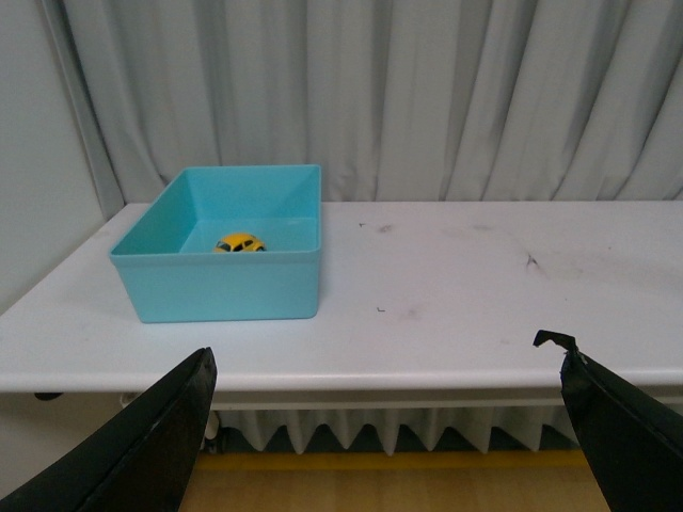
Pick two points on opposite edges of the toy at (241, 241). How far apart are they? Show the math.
True span ~ 6.1 cm
Edge pixels: (218, 242), (261, 241)
Span in the image = sqrt((261 - 218)**2 + (242 - 241)**2) = 43 px
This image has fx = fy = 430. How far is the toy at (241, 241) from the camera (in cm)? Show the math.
Distance = focal length * true span / span in the image = 430 * 6.1 / 43 = 61.0 cm
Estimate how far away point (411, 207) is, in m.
0.836
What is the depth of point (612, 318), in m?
0.529
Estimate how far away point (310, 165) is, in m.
0.719
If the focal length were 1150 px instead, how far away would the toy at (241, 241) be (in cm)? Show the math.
Distance = focal length * true span / span in the image = 1150 * 6.1 / 43 = 163.1 cm
